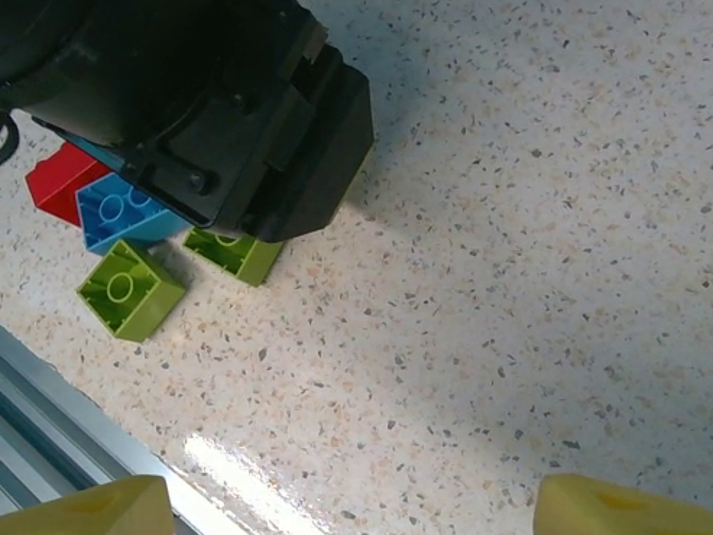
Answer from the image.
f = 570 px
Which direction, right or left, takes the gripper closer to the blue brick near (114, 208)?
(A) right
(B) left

B

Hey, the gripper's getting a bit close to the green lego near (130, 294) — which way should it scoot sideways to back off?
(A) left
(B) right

B

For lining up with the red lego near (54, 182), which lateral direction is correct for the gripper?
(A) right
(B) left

B

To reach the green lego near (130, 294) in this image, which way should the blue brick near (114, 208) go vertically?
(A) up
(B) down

B

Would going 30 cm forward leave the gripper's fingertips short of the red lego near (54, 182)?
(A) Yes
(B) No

B

